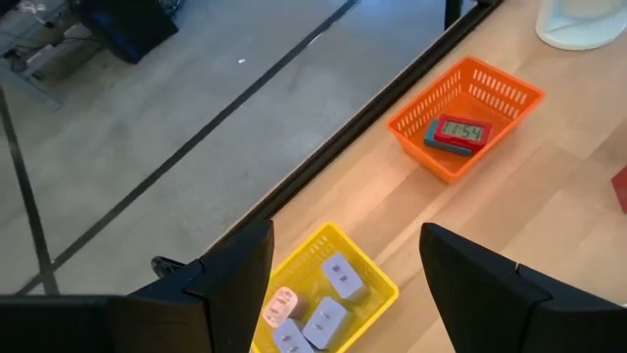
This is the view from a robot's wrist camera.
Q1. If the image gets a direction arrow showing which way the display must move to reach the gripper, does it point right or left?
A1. left

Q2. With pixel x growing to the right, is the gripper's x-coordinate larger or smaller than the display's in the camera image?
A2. smaller

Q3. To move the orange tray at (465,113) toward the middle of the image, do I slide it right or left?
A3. left

